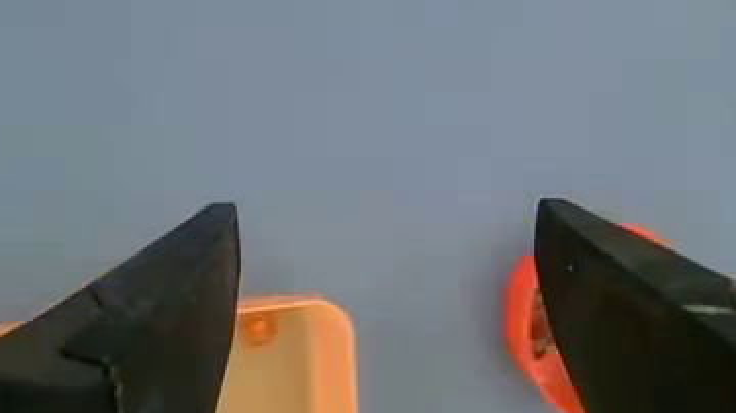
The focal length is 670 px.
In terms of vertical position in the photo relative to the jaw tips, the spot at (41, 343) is further down.
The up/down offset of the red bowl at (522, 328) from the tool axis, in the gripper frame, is 0.185 metres down.
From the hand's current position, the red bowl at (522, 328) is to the right.
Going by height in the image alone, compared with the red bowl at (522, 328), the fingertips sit higher.
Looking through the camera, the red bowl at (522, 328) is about 0.383 metres away.
